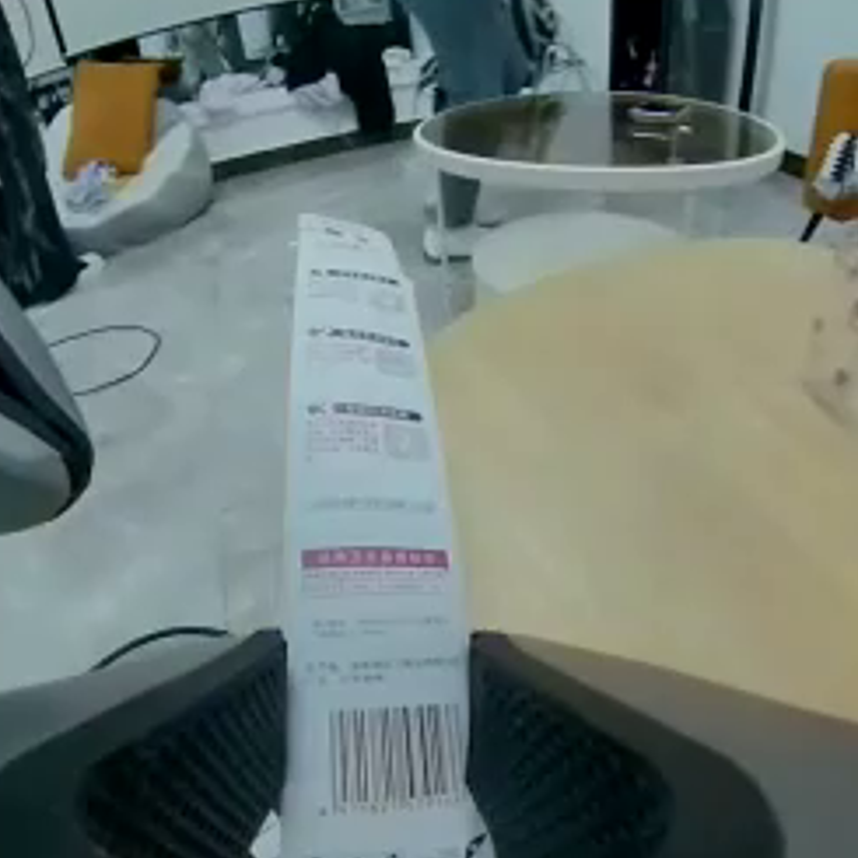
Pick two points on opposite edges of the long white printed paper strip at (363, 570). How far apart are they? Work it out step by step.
Physical size ~ 3.8 cm
Endpoints: (288, 570), (460, 570)
Size in pixels = 460 - 288 = 172 px
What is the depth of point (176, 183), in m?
2.02
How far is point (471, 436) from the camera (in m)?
0.28
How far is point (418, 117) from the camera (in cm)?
267.4
